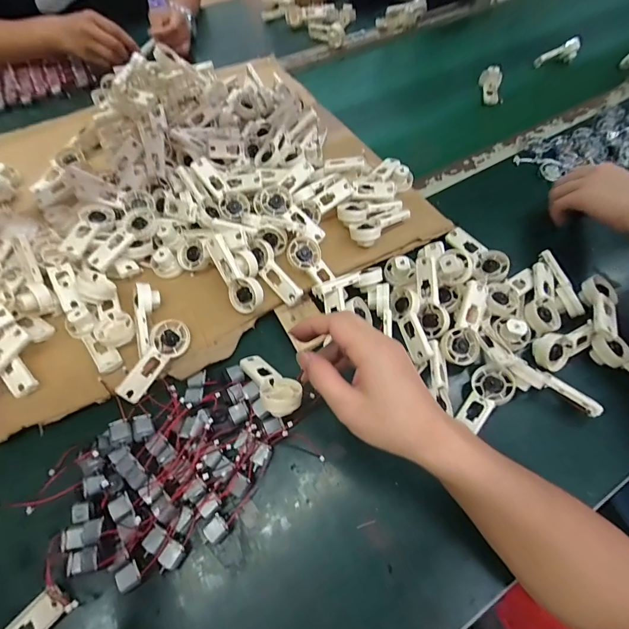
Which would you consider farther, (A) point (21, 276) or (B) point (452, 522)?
(A) point (21, 276)

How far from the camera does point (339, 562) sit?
32.5cm

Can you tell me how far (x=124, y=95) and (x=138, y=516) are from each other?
22.90 inches

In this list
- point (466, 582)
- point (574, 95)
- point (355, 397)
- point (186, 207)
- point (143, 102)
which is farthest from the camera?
point (574, 95)

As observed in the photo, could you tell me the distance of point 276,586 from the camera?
1.044 feet

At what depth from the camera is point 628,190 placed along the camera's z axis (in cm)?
40.4

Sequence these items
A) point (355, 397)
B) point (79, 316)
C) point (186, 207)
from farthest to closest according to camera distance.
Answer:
point (186, 207)
point (79, 316)
point (355, 397)

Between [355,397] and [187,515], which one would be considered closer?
[355,397]

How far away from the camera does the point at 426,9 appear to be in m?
0.815

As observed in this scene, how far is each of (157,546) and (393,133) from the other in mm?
1027

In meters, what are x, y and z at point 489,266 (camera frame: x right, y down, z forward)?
(0.215, -0.058, 0.450)

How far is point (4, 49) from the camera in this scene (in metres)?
0.709

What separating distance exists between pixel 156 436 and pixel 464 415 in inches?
12.12

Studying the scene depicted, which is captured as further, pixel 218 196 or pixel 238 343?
pixel 218 196

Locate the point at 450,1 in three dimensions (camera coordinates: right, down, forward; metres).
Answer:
(0.310, -0.717, 0.842)

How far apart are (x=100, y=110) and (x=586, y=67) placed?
0.904 metres

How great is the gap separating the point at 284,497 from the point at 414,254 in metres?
0.326

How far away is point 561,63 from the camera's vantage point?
738 mm

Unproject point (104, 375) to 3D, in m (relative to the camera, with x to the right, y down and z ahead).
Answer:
(-0.226, 0.065, 0.395)

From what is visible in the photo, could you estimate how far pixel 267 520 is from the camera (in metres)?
0.341

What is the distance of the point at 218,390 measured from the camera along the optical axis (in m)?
0.392

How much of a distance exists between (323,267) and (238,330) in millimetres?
125

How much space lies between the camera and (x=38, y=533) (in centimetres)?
33.2
